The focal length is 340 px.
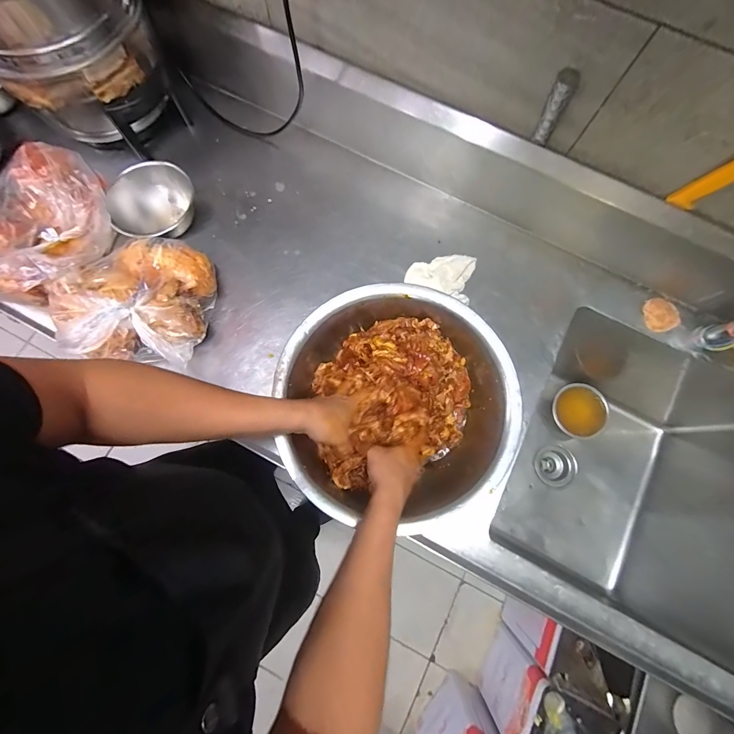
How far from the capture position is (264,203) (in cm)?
74.4

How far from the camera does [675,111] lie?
18.74 inches

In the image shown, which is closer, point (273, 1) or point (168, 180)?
point (273, 1)

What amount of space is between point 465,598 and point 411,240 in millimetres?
1384

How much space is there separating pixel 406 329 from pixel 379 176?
1.318 feet

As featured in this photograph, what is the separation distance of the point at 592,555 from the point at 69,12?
1597 mm

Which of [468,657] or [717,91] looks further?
[468,657]

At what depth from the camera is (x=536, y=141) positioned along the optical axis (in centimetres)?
59.4

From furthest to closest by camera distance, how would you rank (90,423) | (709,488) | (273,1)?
(709,488), (273,1), (90,423)

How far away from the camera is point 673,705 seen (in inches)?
37.32

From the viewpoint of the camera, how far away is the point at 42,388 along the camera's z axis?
1.020 ft

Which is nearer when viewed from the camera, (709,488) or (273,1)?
(273,1)

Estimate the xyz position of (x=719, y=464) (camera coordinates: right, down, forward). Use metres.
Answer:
(0.888, 0.245, 0.854)

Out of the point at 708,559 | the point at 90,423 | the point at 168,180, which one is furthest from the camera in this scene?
the point at 708,559

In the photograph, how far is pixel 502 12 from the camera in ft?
1.521

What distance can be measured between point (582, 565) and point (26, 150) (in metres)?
1.595

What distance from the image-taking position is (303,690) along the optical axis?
12.58 inches

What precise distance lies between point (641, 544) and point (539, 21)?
1.190 metres

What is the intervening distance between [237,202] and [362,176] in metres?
0.281

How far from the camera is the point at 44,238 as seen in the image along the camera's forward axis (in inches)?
24.06

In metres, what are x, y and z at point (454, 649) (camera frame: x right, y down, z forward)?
(0.337, 1.088, 1.305)

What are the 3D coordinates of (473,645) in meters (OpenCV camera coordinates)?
(0.405, 1.056, 1.284)

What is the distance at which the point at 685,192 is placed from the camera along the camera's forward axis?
0.549m
